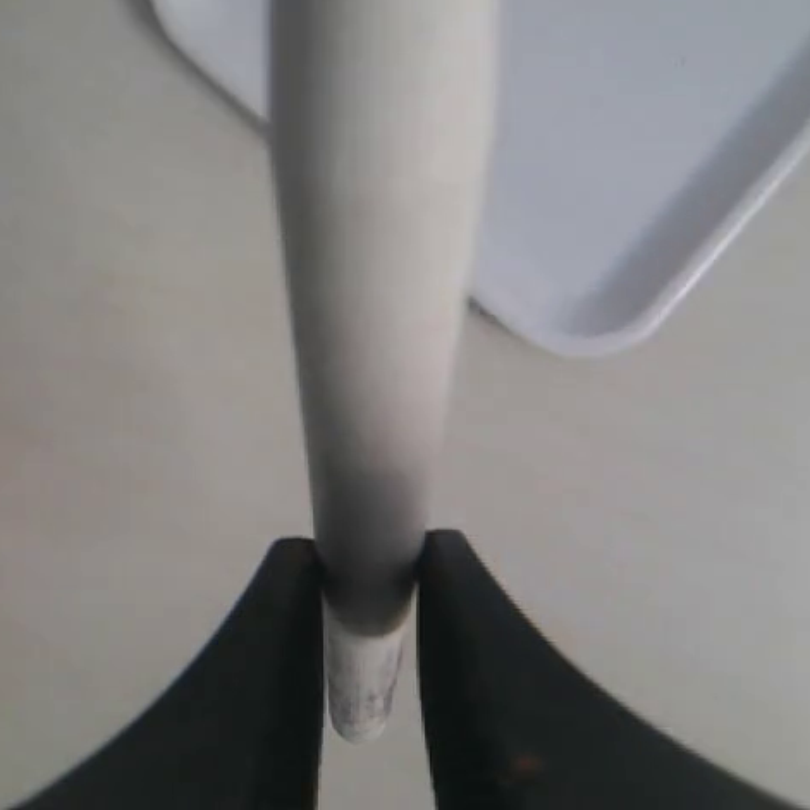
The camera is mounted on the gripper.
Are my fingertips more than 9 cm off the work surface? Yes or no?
yes
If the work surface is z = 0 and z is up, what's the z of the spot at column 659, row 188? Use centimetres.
0.0 cm
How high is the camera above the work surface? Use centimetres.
27.5 cm
